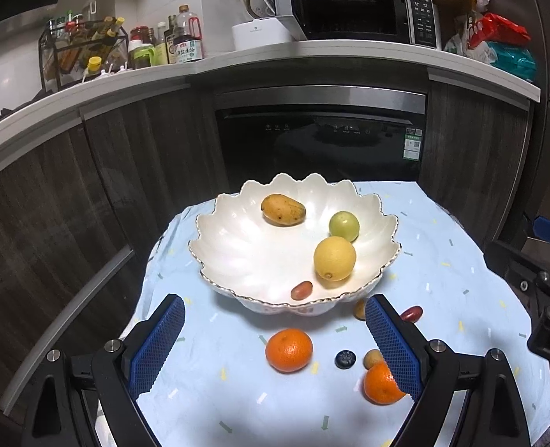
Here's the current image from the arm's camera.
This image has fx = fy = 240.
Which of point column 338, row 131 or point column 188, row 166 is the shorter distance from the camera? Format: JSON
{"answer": "point column 338, row 131"}
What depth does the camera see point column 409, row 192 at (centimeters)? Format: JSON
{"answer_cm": 46.0}
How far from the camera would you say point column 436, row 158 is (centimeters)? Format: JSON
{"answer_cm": 48.8}
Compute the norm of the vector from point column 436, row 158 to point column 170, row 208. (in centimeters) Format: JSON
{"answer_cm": 72.1}
